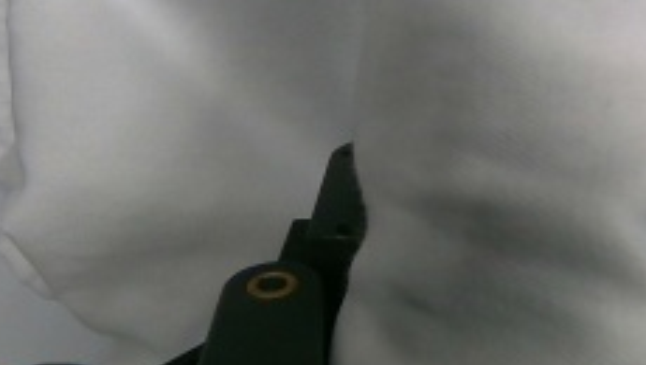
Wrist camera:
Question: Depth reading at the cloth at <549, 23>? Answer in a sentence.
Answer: In camera coordinates, the cloth at <549, 23> has a depth of 5.8 cm.

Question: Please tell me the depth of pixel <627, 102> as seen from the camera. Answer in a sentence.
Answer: The depth of pixel <627, 102> is 5.6 cm.

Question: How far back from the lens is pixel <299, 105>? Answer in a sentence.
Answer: From the lens, pixel <299, 105> is about 16.5 cm away.

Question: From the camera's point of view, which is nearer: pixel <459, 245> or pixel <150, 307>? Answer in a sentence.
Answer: In the depth comparison of pixel <459, 245> and pixel <150, 307>, the closer one is pixel <459, 245>.

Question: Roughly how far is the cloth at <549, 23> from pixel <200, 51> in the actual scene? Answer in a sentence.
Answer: The 3D distance between the cloth at <549, 23> and pixel <200, 51> comes to 12.0 cm.

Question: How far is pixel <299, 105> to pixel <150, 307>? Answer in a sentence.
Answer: A straight line from pixel <299, 105> to pixel <150, 307> would be 7.1 cm long.

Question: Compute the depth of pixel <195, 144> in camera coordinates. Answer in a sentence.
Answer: Looking through the camera, pixel <195, 144> is about 16.8 cm away.

